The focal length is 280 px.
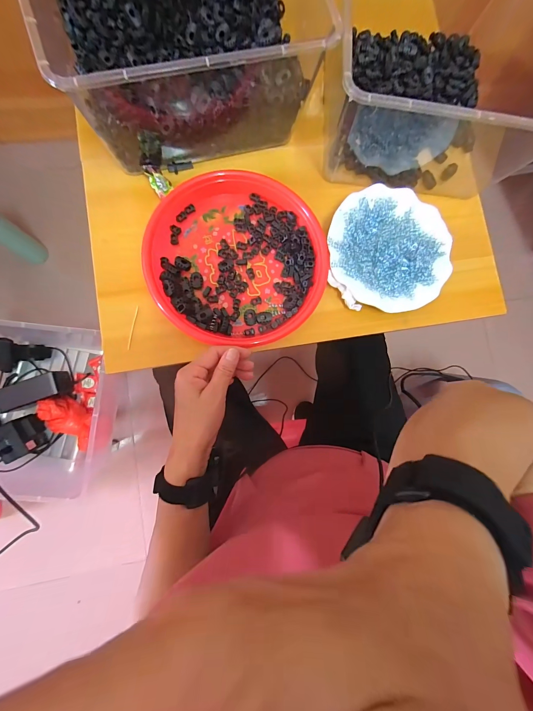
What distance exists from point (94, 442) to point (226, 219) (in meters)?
0.435

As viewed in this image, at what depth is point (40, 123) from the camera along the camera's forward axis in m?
0.932

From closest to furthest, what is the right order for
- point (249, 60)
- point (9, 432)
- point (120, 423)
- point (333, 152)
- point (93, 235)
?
1. point (249, 60)
2. point (93, 235)
3. point (333, 152)
4. point (9, 432)
5. point (120, 423)

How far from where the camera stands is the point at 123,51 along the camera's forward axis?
36.7cm

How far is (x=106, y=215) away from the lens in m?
0.394

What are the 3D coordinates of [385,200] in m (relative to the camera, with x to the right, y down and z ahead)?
(0.174, -0.226, 0.417)

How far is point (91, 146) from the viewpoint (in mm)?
404

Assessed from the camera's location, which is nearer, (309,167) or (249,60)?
(249,60)

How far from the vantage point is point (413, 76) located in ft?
1.470

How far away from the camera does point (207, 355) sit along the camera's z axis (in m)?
0.317

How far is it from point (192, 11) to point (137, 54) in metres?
0.101

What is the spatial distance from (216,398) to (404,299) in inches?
11.72

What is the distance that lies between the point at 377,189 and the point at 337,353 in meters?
0.276

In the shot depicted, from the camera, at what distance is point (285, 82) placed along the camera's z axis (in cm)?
37.0

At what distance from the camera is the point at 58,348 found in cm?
64.0

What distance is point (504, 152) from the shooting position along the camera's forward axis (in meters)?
0.997

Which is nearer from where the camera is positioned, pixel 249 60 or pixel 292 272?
pixel 249 60

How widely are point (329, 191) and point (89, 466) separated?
0.608 meters

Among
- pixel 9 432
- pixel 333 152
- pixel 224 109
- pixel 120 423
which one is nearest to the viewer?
pixel 224 109

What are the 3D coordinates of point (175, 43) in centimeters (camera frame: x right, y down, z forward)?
(-12.7, -43.8, 40.0)

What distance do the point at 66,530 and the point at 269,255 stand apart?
2.450ft

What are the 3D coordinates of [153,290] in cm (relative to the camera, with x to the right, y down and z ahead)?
(-14.4, -8.3, 36.2)
